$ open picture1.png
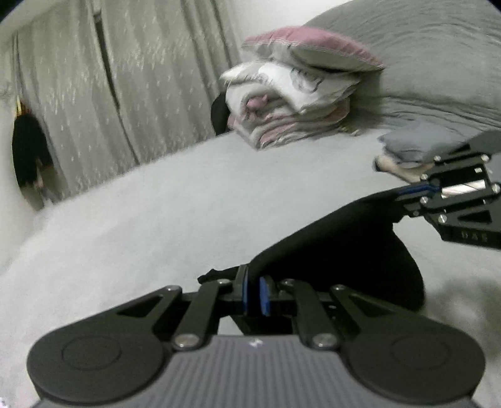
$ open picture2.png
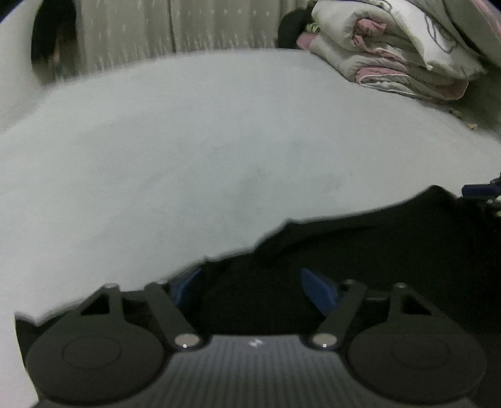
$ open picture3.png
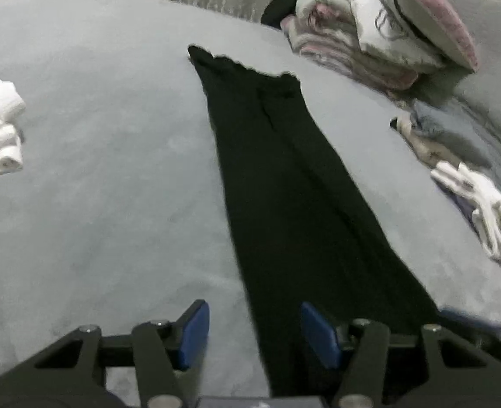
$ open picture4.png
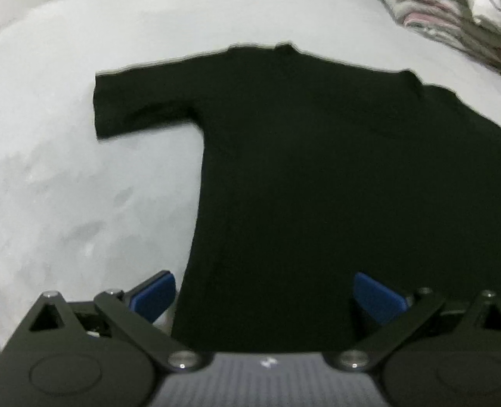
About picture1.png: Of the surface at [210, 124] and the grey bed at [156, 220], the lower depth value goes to the grey bed at [156, 220].
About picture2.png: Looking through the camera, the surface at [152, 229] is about 0.17m away.
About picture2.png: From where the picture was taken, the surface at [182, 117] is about 0.30m away.
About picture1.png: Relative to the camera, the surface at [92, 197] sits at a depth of 1.04m.
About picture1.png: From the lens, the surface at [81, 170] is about 1.91m away.
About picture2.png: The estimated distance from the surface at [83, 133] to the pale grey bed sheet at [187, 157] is 0.21m.
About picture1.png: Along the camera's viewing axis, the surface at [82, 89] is 1.60m out.
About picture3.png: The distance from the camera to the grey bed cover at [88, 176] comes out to 0.24m.
